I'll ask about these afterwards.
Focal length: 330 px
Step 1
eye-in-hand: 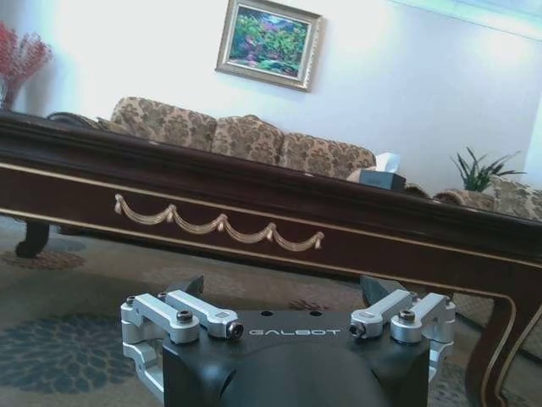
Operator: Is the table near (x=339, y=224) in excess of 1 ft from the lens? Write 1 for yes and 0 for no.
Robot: 1
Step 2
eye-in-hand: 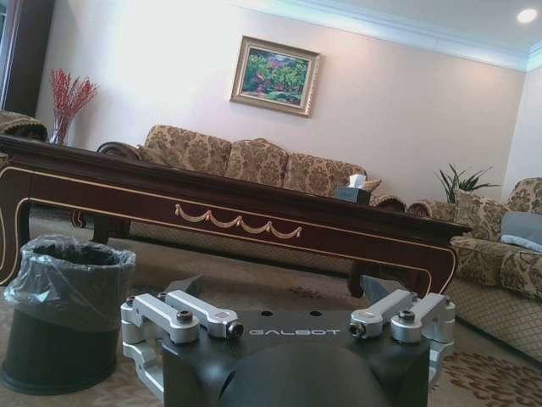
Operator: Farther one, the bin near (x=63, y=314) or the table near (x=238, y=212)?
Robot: the table
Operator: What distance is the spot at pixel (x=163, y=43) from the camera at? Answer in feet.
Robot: 10.5 ft
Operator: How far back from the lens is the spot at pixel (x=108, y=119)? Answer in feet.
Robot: 10.5 ft
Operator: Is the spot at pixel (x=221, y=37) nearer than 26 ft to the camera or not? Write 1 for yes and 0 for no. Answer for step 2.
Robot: 1
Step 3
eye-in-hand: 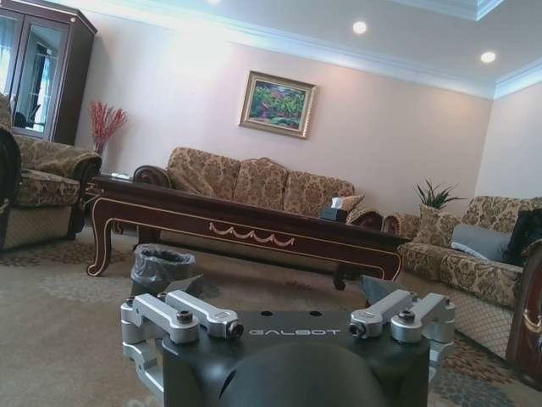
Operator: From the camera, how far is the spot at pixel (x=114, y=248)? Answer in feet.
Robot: 7.9 ft
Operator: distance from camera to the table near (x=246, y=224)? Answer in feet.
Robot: 5.8 ft
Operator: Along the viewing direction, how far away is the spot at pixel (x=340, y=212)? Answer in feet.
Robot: 6.9 ft
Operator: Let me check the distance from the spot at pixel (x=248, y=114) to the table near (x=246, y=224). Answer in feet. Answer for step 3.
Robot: 7.9 ft
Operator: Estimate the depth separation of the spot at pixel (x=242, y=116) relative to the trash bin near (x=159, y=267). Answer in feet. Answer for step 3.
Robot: 8.6 ft
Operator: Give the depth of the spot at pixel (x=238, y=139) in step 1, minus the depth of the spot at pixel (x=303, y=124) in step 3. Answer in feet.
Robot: -4.5 ft
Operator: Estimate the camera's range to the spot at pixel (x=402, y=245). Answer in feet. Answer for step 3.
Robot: 8.2 ft
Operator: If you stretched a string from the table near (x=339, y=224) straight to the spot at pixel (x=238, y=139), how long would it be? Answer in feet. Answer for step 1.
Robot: 6.2 ft
